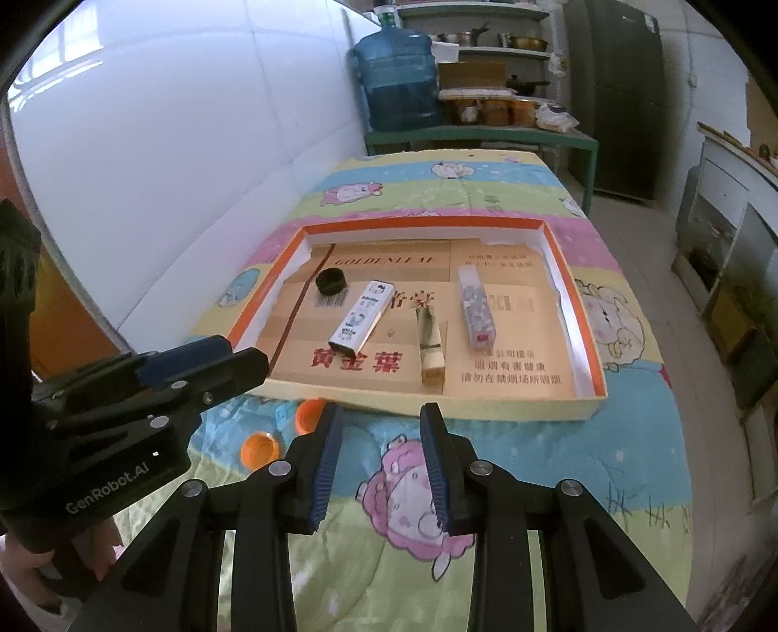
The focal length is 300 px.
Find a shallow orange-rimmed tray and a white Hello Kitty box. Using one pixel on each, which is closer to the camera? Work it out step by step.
Shallow orange-rimmed tray: pixel (418, 224), depth ≈ 33.3 cm
White Hello Kitty box: pixel (362, 321), depth ≈ 25.2 cm
Compare the depths: 25.2 < 33.3
Closer: white Hello Kitty box
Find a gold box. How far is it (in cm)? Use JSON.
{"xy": [431, 344], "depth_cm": 22.0}
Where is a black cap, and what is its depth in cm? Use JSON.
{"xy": [332, 281], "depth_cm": 29.5}
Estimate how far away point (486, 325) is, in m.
0.22
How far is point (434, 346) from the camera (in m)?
0.22
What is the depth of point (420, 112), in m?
0.81
